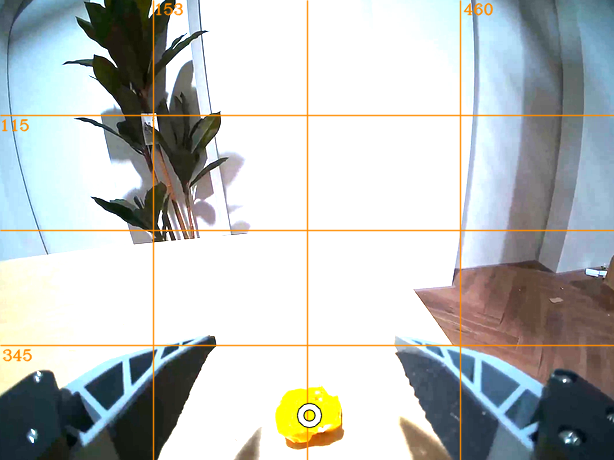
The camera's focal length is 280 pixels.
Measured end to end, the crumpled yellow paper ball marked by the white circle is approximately 3.6 centimetres.
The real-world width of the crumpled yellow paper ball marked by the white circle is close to 2.5 centimetres.
